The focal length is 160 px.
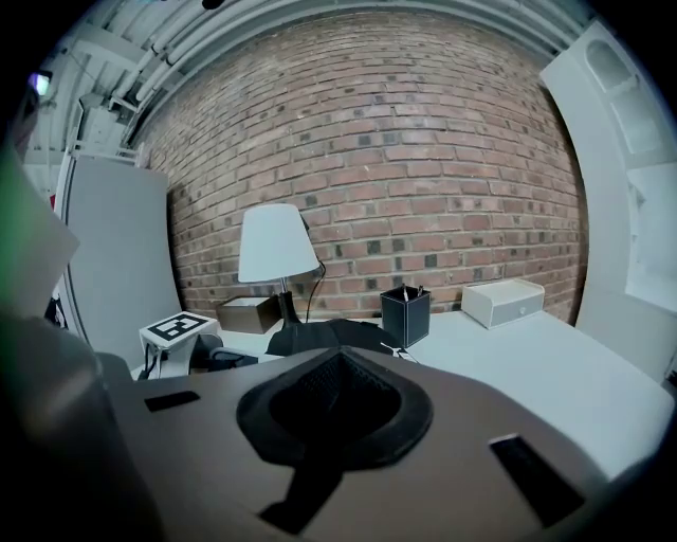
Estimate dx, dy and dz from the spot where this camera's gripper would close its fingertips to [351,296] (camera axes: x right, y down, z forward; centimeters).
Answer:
(4.7, 4.5, 43.0)

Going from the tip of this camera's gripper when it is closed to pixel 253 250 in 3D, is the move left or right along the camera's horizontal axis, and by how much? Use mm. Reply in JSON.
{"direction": "left", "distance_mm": 192}

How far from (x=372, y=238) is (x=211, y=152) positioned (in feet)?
2.746

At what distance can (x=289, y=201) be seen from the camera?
0.514m

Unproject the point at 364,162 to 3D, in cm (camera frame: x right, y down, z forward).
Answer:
(7.8, -33.9, 45.7)

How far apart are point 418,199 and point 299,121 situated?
0.510 m

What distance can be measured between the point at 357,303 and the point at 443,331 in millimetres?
282

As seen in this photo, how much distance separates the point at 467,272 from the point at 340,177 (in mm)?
532

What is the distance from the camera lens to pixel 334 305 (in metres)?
0.551

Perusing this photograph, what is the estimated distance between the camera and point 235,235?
1.868 ft

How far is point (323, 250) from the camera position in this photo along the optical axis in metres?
0.525

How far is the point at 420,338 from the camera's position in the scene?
0.359 metres

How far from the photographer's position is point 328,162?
473mm

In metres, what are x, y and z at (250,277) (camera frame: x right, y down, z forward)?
(-0.203, 0.022, 0.333)

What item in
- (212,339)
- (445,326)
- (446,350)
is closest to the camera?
(212,339)

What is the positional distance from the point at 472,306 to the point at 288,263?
1.759ft

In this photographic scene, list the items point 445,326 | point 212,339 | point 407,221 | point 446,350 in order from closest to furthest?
point 212,339
point 446,350
point 445,326
point 407,221

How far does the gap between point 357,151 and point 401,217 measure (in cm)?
26.0

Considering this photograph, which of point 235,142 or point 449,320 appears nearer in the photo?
point 449,320

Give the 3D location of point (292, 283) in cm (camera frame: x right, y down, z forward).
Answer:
(-17.1, 5.4, 56.1)

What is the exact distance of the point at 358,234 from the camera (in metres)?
0.499

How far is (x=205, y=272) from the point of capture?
629 millimetres

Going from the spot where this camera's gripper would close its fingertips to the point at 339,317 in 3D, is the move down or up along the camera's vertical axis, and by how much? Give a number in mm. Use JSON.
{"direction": "down", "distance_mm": 121}

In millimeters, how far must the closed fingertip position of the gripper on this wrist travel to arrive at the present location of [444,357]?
327

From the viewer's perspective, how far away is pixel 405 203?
0.461 metres

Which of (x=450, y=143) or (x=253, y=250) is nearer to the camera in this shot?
(x=253, y=250)

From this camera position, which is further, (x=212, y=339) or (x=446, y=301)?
(x=446, y=301)
